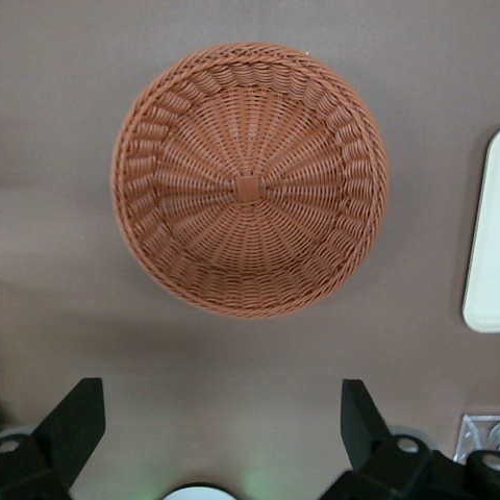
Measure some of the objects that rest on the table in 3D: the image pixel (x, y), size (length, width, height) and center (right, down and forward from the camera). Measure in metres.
- brown wicker basket: [250, 180]; [0.282, 0.280, 0.059]; [0.001, -0.066, 0.453] m

